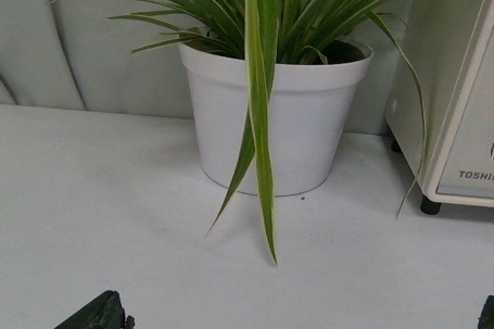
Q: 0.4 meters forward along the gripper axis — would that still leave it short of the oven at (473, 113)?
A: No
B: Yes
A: A
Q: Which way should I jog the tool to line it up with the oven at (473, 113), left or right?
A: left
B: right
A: B
